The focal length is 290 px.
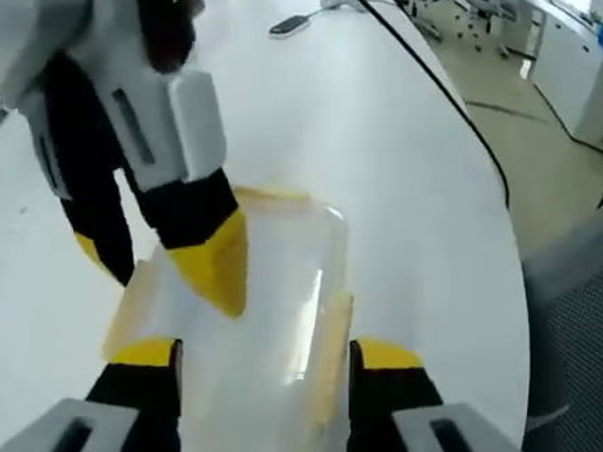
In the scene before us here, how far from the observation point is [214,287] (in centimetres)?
10.3

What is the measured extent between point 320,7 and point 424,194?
0.64 metres

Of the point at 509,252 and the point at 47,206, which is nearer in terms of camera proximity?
the point at 509,252

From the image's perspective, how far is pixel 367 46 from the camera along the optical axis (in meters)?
0.44

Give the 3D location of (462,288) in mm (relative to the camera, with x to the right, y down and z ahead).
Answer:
(130, 51, 205)

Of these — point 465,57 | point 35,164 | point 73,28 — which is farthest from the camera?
point 465,57

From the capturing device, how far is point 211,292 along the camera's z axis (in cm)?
10.5

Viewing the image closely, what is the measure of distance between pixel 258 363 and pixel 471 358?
156 millimetres

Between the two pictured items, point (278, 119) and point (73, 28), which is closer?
point (73, 28)

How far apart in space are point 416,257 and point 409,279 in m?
0.02

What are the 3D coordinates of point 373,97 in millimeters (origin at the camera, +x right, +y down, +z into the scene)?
(97, -165, 346)

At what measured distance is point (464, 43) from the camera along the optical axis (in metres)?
2.34

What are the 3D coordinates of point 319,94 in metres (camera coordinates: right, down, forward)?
(0.026, -0.171, 0.354)

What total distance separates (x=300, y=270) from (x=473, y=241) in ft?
0.51

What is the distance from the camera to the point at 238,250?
0.11 meters

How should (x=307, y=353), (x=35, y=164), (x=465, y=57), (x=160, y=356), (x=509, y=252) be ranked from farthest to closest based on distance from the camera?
(x=465, y=57) > (x=35, y=164) > (x=509, y=252) > (x=307, y=353) > (x=160, y=356)

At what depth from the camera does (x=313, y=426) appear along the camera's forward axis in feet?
0.52

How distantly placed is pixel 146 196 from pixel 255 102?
1.008ft

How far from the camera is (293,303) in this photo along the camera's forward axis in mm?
208

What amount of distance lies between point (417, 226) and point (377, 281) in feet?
0.21

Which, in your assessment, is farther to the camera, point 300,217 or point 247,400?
point 300,217

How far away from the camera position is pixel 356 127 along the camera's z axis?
312mm

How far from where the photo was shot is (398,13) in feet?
1.90
